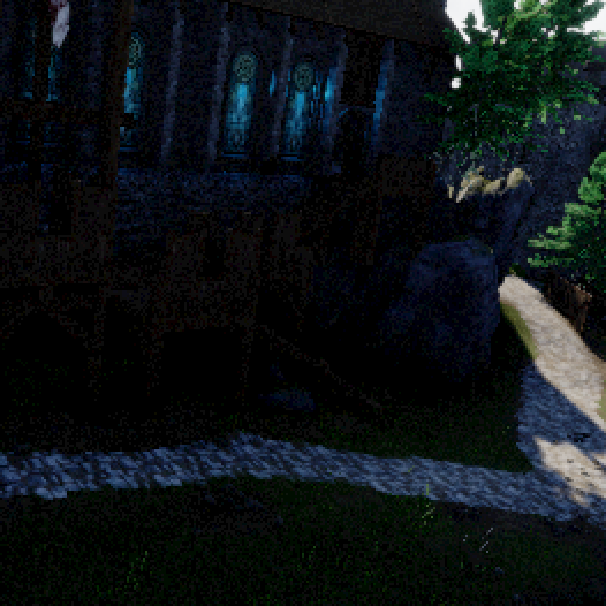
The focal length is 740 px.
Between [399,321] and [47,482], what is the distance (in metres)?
20.0

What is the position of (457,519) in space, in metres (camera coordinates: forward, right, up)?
(20.04, 3.67, -5.43)

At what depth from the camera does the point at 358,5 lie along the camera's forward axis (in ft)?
97.8

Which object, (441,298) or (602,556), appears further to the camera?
(441,298)

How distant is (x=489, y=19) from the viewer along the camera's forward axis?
3060 cm

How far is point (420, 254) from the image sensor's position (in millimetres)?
30990

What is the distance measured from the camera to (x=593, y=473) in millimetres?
26585

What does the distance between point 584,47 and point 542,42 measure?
19.8 ft

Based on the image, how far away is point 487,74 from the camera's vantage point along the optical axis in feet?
103

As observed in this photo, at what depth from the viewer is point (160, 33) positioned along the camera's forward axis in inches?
926

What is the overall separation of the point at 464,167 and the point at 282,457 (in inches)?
699

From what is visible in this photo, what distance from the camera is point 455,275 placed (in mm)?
31123

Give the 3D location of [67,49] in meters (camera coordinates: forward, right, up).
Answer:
(21.34, -7.26, 7.80)

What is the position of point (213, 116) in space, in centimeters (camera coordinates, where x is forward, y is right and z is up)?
(2548, -330, 661)

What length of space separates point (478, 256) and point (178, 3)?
15594mm

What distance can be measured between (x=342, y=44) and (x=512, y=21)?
783 cm

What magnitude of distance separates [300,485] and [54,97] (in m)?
13.5

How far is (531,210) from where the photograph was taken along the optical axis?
60.9 m

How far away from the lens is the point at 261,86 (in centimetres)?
2721
